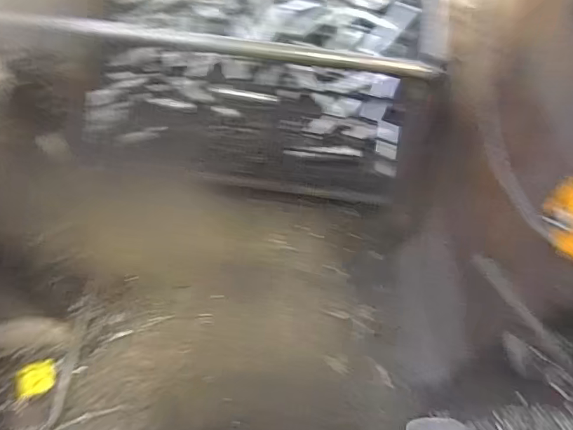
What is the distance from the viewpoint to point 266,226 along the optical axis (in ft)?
4.905

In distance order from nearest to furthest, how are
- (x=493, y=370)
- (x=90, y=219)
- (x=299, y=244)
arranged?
1. (x=493, y=370)
2. (x=90, y=219)
3. (x=299, y=244)

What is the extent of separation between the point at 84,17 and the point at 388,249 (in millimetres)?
1151

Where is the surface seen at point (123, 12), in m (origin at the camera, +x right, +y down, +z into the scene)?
(-0.548, -0.681, 1.652)

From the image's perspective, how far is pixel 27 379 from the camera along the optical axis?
1.355 metres

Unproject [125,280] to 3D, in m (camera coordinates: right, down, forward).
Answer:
(-0.476, 0.195, 1.439)

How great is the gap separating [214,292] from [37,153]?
0.626 meters

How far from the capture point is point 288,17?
1611mm

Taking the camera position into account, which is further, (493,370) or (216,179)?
(216,179)

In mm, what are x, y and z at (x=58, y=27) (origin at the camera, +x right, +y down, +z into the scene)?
(-634, -523, 1369)

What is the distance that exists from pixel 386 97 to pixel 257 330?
796 millimetres

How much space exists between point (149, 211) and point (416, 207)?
785 millimetres

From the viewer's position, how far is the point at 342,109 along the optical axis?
1.510 metres

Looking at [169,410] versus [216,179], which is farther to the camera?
[216,179]

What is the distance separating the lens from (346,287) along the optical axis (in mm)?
1498

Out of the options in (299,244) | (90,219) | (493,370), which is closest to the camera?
(493,370)

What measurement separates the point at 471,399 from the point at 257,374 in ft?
1.934

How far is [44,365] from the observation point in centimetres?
138.0

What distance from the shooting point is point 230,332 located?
1425mm

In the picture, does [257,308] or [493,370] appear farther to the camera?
[257,308]

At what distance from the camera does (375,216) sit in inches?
57.39

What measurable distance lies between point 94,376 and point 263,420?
0.494 metres

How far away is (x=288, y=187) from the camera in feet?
5.056
